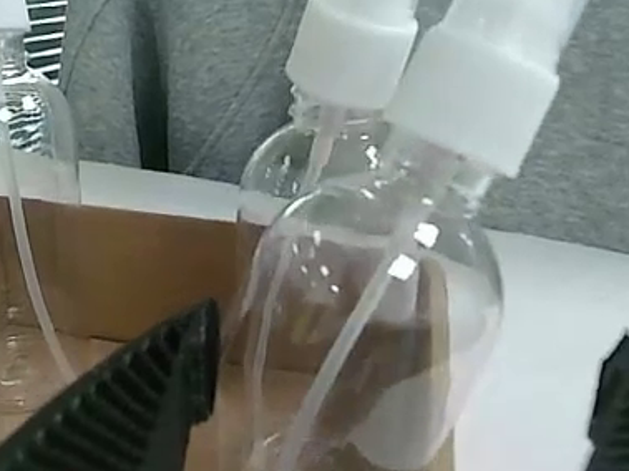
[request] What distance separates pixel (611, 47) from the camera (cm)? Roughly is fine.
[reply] ~31 cm
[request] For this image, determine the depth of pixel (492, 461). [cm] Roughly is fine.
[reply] ~22 cm
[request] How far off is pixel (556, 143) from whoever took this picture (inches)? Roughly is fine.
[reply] ~13 in
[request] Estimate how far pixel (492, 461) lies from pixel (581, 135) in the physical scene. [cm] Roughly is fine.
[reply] ~17 cm
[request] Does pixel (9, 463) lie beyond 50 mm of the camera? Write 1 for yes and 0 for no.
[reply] 1
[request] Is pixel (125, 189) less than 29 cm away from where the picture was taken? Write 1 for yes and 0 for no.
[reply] 0
